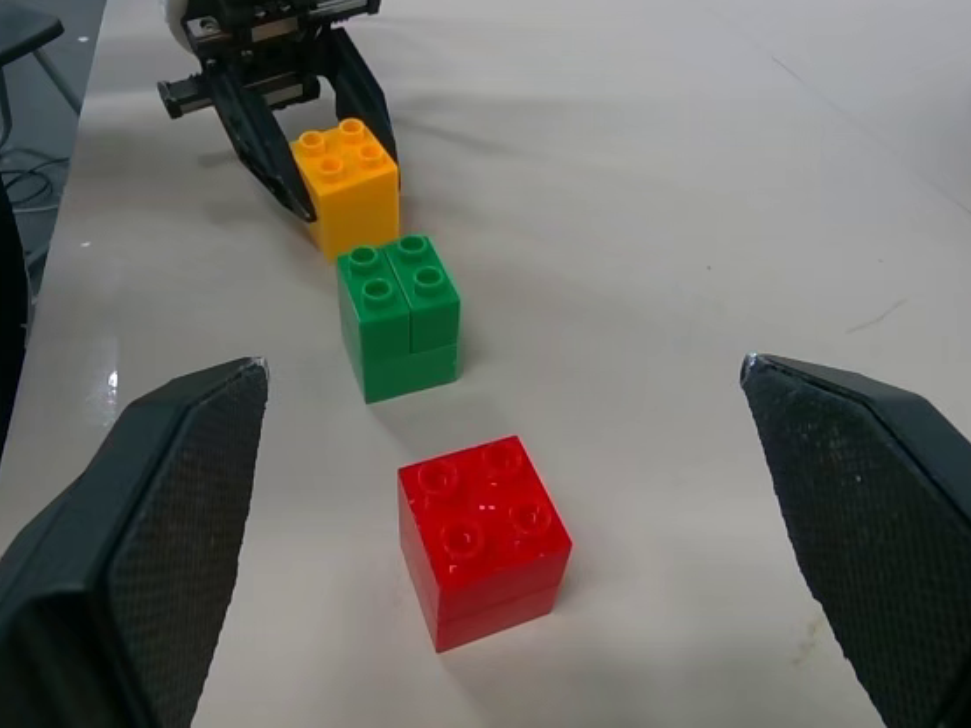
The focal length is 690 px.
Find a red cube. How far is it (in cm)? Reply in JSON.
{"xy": [482, 534], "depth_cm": 14.4}
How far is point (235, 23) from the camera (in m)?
0.247
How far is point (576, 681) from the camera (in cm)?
15.8
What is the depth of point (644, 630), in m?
0.165
